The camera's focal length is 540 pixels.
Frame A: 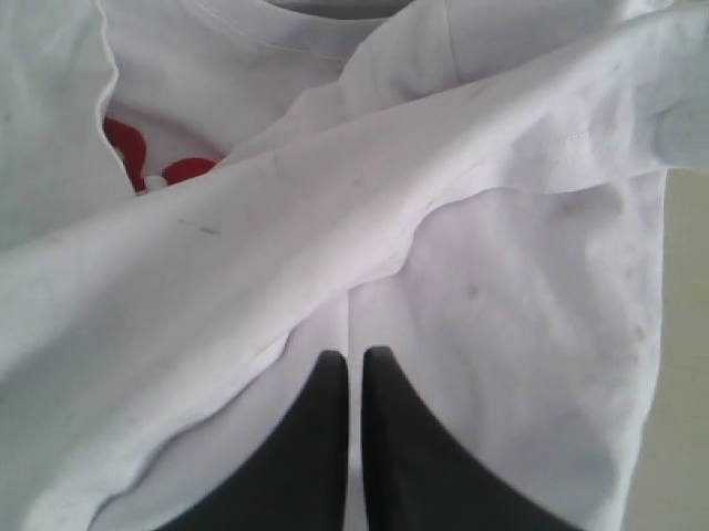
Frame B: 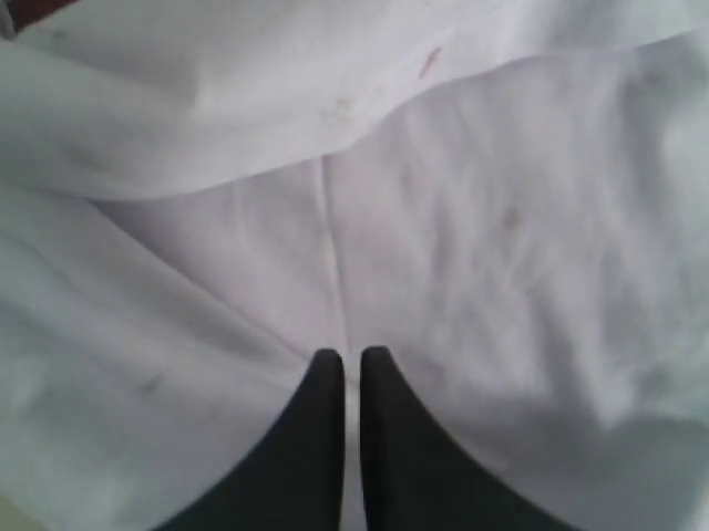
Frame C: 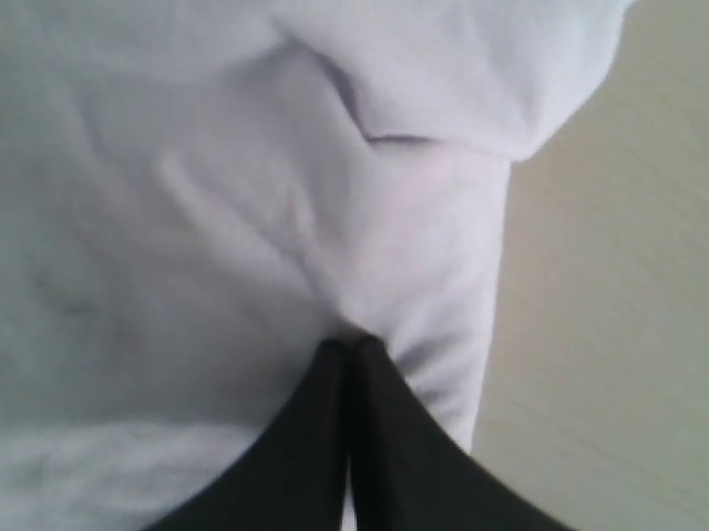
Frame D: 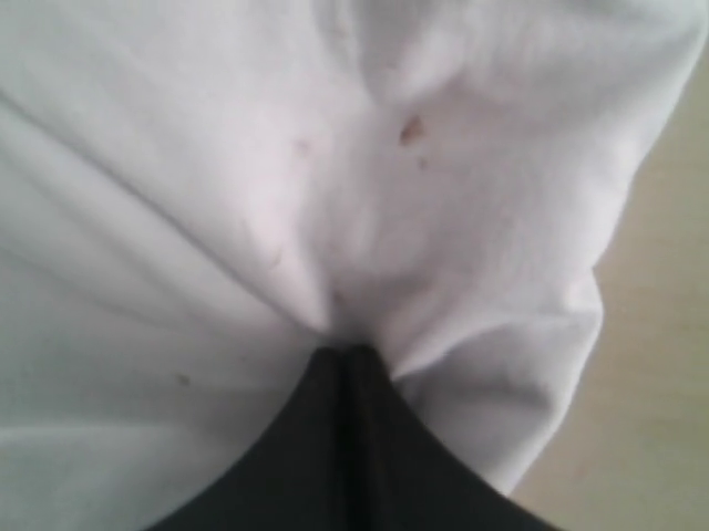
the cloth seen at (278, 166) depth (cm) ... 11.2
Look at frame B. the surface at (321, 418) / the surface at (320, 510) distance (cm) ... 2.4
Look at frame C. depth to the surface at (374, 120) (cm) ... 11.0
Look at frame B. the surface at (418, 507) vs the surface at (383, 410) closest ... surface at (418, 507)
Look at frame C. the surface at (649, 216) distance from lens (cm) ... 11.9
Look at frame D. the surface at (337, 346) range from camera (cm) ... 11.8
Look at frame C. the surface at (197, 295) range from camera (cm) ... 11.6
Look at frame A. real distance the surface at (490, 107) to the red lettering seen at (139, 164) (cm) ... 16.4
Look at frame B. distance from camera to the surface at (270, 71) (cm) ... 16.3
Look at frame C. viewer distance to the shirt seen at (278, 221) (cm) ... 11.3
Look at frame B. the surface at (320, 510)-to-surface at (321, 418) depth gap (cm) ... 2.4
